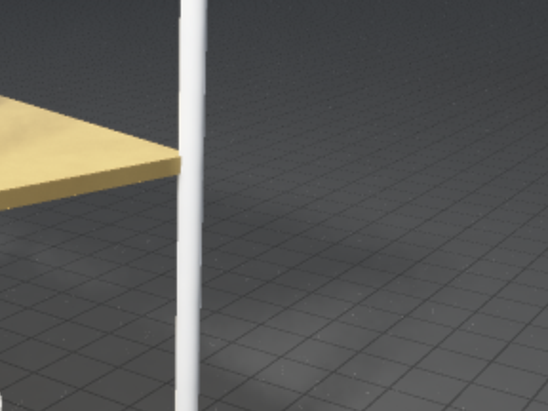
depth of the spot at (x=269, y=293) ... 115.4 centimetres.
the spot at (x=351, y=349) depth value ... 102.2 centimetres.
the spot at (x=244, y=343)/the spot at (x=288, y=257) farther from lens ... The spot at (x=288, y=257).
